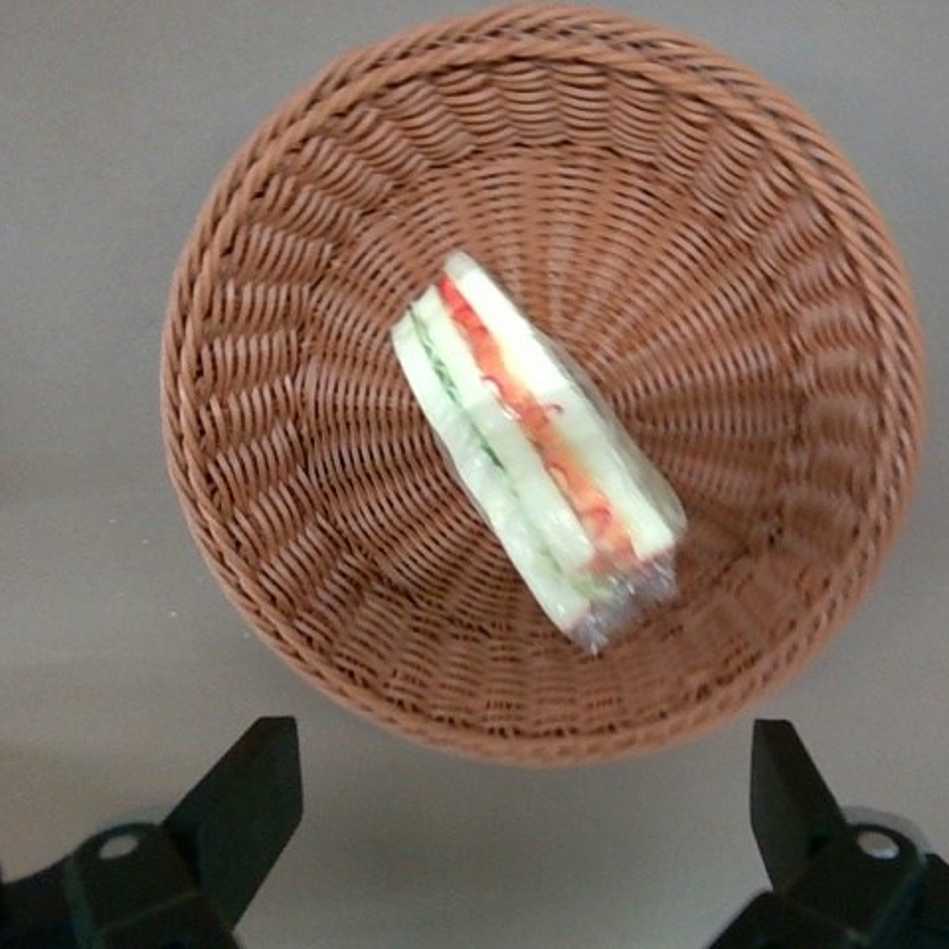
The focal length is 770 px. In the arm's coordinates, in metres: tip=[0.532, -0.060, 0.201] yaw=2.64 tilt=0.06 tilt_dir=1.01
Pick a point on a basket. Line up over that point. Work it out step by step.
Basket: at (651, 198)
Where the gripper would land: (548, 601)
Gap right in the image ≈ 0.040 m
Gap up in the image ≈ 0.130 m
Image right, in the arm's axes = (cos(yaw), sin(yaw)) = (cos(2.64), sin(2.64)) = (-0.877, 0.481)
Image up, in the arm's axes = (-sin(yaw), cos(yaw)) = (-0.481, -0.877)
Move = gap right * image right + gap up * image up = 0.040 * (-0.877, 0.481) + 0.130 * (-0.481, -0.877) = (-0.098, -0.095) m
Goal = tip + move = (0.532, -0.060) + (-0.098, -0.095) = (0.434, -0.155) m
Length of the move = sqrt((-0.098)^2 + (-0.095)^2) = 0.136 m
Lined up before the move (within 0.02 m)? 0.136 >= 0.02, so no
